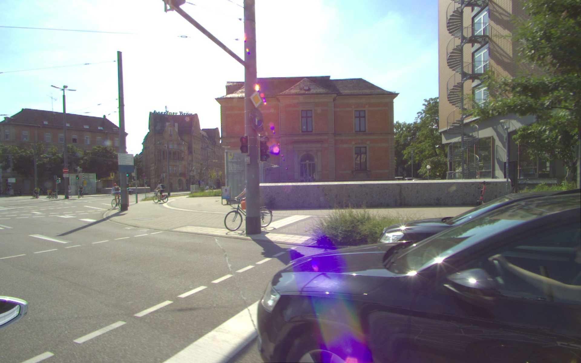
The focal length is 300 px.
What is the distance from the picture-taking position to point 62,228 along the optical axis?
1206cm

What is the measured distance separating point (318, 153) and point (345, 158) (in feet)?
10.5

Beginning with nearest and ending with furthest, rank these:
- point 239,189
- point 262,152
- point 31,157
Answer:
point 262,152, point 239,189, point 31,157

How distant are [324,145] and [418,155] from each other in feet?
128

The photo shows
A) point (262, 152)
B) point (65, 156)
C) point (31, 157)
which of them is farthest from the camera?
point (65, 156)

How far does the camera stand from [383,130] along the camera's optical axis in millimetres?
34046

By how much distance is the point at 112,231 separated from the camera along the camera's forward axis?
11.2m

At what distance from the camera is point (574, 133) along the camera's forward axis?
20.3ft

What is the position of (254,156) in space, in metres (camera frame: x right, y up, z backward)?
(-1.19, 0.97, -9.87)

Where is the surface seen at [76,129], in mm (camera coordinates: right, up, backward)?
(-53848, 13952, -74607)

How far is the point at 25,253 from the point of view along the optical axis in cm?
739

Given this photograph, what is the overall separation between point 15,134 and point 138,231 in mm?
79868

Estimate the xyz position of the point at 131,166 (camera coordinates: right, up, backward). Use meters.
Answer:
(-11.06, 1.37, -20.65)

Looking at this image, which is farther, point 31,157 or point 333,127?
point 31,157

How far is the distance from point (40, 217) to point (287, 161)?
73.8ft

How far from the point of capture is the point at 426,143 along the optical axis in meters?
59.8

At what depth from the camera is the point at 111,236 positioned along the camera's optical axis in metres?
9.94

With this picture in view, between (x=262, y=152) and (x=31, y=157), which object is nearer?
(x=262, y=152)

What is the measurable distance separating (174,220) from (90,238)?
4579 millimetres

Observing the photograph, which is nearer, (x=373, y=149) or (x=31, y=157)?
(x=373, y=149)

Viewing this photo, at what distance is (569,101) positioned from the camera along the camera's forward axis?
19.1 feet

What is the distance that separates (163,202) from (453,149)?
33.5 metres

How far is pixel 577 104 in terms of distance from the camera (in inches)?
229
